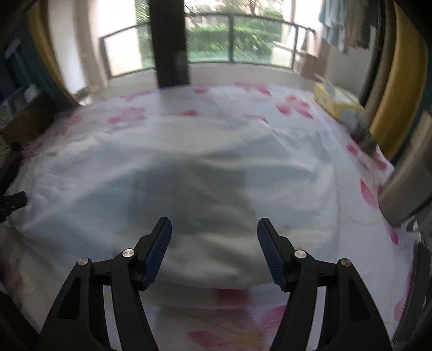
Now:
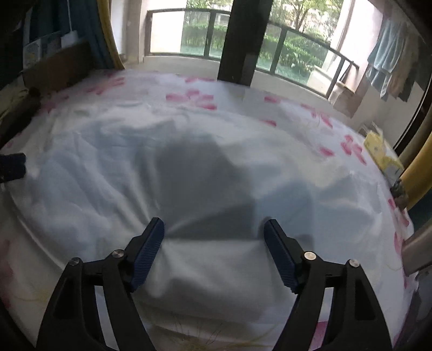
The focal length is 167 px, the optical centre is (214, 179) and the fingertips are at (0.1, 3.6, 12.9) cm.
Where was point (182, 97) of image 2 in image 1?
[120, 117]
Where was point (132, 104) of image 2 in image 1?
[84, 136]
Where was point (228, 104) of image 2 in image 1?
[155, 110]
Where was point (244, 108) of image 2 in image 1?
[168, 108]
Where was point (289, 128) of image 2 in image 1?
[209, 111]
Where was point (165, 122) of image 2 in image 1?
[101, 144]
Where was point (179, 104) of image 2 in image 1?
[116, 124]
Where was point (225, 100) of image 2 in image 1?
[155, 107]
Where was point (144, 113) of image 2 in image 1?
[90, 141]
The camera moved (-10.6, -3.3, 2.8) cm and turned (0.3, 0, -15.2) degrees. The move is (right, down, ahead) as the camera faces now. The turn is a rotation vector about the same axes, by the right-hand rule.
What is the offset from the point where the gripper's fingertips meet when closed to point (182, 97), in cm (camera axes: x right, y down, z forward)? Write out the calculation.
Same point in image 1: (120, 117)
Lens distortion: too large to triangulate
Depth: about 28.4 cm
Right of the camera: about -6.2 cm
Down from the camera: about -15.5 cm
From the fingertips = (right, down, depth) - fingertips = (-6.2, -15.5, 28.4) - (0.1, 3.6, 12.9) = (-6.3, -19.1, 15.5) cm
Between the fingers? no
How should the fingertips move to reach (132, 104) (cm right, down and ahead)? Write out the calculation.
Same point in image 1: (84, 136)
Lens distortion: too large to triangulate
Depth: about 24.9 cm
Right of the camera: about -14.7 cm
Down from the camera: about -13.4 cm
From the fingertips = (right, down, depth) - fingertips = (-14.7, -13.4, 24.9) - (0.1, 3.6, 12.9) = (-14.8, -17.0, 12.0) cm
Between the fingers? no
